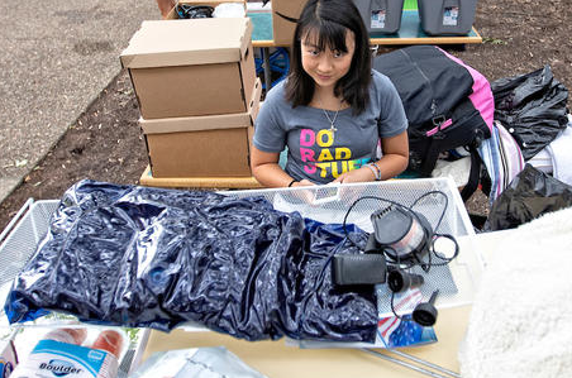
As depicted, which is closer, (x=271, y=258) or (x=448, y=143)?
(x=271, y=258)

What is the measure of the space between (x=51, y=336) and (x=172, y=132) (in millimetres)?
1692

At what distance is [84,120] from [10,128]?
580mm

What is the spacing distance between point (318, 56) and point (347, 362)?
42.1 inches

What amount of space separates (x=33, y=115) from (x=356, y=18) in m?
3.75

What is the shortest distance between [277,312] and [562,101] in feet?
6.80

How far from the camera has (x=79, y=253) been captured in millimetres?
1317

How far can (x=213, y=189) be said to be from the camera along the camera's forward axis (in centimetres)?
299

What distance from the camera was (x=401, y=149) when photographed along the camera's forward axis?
2233 millimetres

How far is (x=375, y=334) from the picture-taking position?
4.13 feet

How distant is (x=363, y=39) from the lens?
193cm

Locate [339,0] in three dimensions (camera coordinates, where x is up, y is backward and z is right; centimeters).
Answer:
(72, -188, 21)

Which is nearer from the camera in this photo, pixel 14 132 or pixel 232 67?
pixel 232 67

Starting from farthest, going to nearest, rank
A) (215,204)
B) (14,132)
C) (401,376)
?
(14,132) > (215,204) > (401,376)

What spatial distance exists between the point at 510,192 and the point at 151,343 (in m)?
1.42

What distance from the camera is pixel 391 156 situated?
2246mm

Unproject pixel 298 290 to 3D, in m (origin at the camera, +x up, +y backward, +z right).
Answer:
(-0.25, -1.30, 0.03)

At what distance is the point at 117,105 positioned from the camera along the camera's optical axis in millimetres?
4831

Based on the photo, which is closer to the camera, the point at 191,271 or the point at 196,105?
the point at 191,271

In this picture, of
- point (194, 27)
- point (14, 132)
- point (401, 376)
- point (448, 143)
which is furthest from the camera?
point (14, 132)

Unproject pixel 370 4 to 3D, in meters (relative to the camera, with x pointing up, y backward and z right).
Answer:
(1.40, -3.72, 0.64)

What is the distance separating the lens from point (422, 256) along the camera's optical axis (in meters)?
1.40

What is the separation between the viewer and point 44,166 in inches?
159
